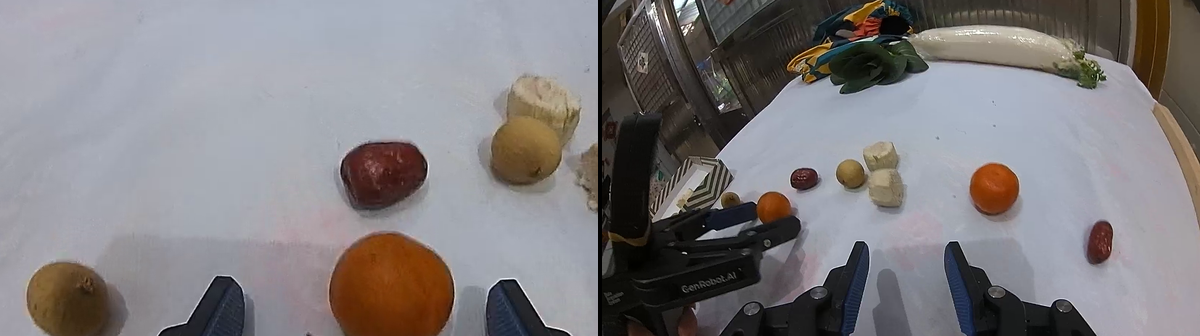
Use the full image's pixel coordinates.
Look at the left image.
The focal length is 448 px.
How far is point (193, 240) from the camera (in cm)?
13.4
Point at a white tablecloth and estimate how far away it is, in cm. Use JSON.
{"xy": [224, 69], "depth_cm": 18.2}
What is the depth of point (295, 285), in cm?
12.9
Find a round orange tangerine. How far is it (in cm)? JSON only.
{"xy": [390, 303], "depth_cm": 10.0}
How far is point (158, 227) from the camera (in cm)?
13.5
